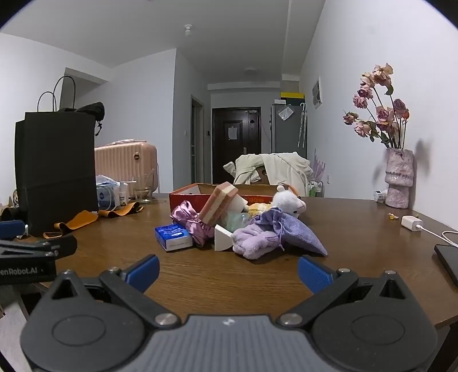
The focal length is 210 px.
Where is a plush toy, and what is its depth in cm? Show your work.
Pixel: (285, 200)
Opposite edges: (274, 194), (305, 209)
Size in pixels = sqrt((305 - 274)^2 + (209 - 194)^2) = 34 px
Actual size: about 6.4 cm
Depth = focal length * actual size / size in pixels = 210 * 6.4 / 34 = 39.5 cm
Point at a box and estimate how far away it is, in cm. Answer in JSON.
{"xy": [174, 237], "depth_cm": 36.3}
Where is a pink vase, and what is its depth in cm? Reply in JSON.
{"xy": [400, 162], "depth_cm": 61.4}
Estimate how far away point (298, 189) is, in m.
1.309
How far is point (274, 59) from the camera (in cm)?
302.9
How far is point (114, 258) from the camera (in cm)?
32.4
